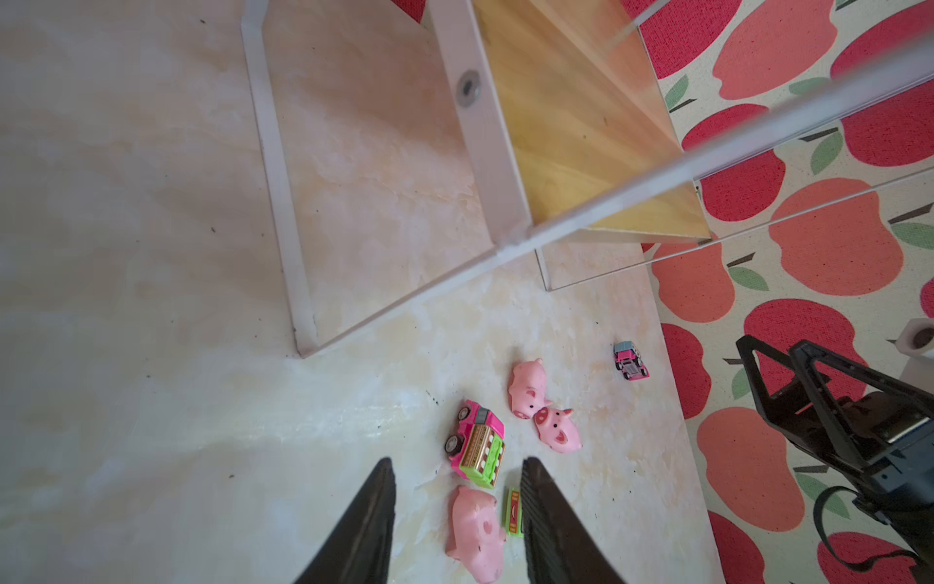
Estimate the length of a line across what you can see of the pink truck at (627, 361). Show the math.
Actual size ≈ 5.5 cm
Endpoints: (618, 343), (637, 379)
Size in pixels = √((637 - 618)² + (379 - 343)²) = 41 px
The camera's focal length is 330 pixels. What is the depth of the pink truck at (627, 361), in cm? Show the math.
Distance = focal length × actual size / size in pixels = 330 × 5.5 / 41 = 44.3 cm
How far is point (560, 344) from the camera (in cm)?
38.2
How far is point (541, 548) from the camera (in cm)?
7.5
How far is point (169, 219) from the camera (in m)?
0.160
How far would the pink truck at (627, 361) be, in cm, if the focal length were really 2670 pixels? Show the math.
Distance = focal length × actual size / size in pixels = 2670 × 5.5 / 41 = 358.2 cm
